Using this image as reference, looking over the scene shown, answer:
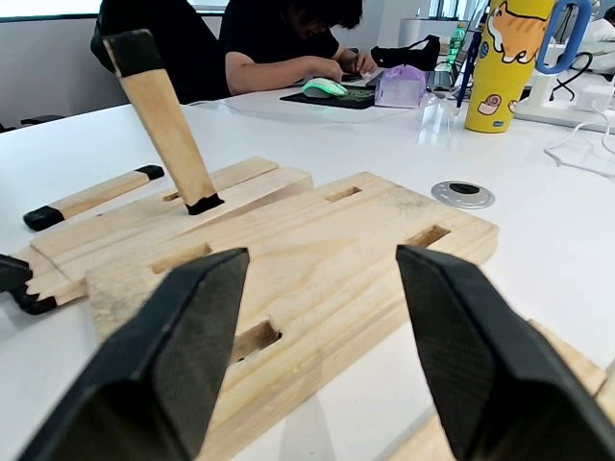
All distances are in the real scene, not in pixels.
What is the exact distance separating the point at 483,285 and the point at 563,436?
0.030 meters

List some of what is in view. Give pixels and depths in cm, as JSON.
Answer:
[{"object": "seat board", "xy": [317, 239], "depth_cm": 19.8}]

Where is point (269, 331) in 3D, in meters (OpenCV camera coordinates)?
(-0.021, 0.043, 0.148)

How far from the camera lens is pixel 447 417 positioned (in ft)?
0.234

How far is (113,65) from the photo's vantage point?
17.8 centimetres

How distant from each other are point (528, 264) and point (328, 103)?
60.9cm

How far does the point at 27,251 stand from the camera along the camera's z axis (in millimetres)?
209

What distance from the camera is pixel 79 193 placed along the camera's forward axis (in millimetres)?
303

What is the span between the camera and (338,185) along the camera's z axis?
266mm

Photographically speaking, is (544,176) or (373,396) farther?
(544,176)

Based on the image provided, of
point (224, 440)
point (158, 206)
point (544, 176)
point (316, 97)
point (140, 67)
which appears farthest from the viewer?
point (316, 97)

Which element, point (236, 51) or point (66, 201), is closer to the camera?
point (66, 201)

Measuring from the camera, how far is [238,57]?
85.1 cm

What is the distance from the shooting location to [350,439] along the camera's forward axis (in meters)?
0.120

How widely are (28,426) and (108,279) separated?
0.077 m

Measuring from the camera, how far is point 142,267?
0.593 feet

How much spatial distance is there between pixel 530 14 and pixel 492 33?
0.160ft

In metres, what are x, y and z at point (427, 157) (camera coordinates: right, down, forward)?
(0.154, -0.120, 0.391)
